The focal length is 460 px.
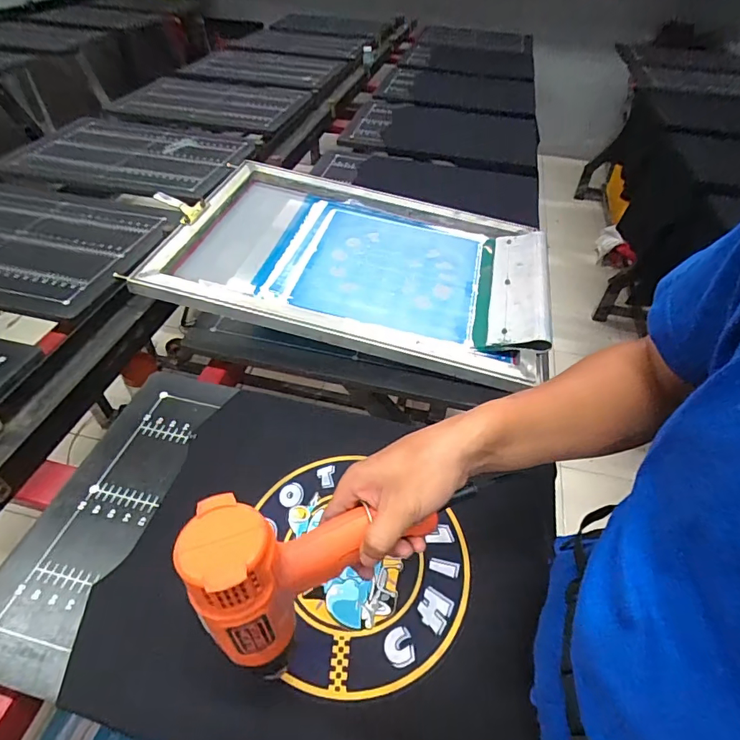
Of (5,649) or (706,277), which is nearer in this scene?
(706,277)

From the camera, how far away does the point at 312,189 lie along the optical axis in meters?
1.035

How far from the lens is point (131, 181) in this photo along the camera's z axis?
120.7 cm

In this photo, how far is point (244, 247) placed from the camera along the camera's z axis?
124.1cm

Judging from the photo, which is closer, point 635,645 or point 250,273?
point 635,645

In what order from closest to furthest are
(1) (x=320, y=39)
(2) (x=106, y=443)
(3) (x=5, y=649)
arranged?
(3) (x=5, y=649) < (2) (x=106, y=443) < (1) (x=320, y=39)

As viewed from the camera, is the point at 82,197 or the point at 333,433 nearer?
the point at 333,433

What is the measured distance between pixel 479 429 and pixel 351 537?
0.409 ft

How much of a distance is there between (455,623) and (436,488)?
24.3 cm

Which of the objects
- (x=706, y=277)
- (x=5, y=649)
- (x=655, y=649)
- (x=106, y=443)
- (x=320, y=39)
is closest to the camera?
(x=655, y=649)

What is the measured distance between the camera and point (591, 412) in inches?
15.37

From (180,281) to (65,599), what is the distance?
0.477m

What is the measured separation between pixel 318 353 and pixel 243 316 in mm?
133

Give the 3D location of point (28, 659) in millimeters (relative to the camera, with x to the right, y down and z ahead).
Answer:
(-330, 280, 449)

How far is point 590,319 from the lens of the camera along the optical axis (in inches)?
93.30

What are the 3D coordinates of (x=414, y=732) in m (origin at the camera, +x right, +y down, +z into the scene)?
(0.040, 0.329, 0.422)

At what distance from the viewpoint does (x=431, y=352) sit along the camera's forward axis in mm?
728

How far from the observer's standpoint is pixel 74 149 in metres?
1.295

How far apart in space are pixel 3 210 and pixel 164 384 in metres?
0.754

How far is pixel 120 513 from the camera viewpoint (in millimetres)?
561

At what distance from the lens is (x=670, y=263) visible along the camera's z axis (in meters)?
1.800

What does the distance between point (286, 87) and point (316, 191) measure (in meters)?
1.128

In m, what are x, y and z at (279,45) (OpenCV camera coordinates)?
(-0.424, -1.530, 2.187)
